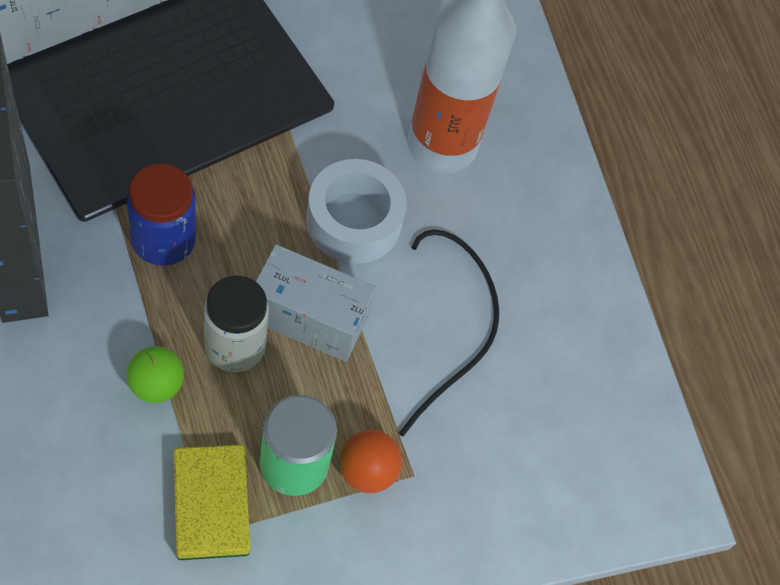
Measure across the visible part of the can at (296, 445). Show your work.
Actual size ≈ 7.1 cm
Opposite edges: (262, 441), (332, 450)
Size in pixels = √((332 − 262)² + (450 − 441)²) = 71 px
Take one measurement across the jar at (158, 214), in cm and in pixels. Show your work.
Actual size ≈ 7.1 cm
Opposite edges: (129, 214), (195, 214)
Size in pixels = 195 − 129 = 66 px
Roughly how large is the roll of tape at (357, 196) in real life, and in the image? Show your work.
Actual size ≈ 12.2 cm
Opposite edges: (342, 260), (367, 161)
Size in pixels = √((367 − 342)² + (260 − 161)²) = 102 px
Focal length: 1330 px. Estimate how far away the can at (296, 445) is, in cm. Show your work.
Depth = focal length × actual size ÷ size in pixels = 1330 × 7.1 ÷ 71 = 133.0 cm
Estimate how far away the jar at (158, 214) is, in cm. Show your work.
Depth = focal length × actual size ÷ size in pixels = 1330 × 7.1 ÷ 66 = 143.1 cm
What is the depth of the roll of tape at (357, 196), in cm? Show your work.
Depth = focal length × actual size ÷ size in pixels = 1330 × 12.2 ÷ 102 = 159.1 cm
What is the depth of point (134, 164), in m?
1.566
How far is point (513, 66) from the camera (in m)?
1.713
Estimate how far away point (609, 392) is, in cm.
152.0
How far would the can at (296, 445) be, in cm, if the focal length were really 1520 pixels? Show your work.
Depth = focal length × actual size ÷ size in pixels = 1520 × 7.1 ÷ 71 = 152.0 cm
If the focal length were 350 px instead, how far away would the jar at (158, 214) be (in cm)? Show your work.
Depth = focal length × actual size ÷ size in pixels = 350 × 7.1 ÷ 66 = 37.7 cm
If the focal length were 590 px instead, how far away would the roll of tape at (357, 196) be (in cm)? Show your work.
Depth = focal length × actual size ÷ size in pixels = 590 × 12.2 ÷ 102 = 70.6 cm
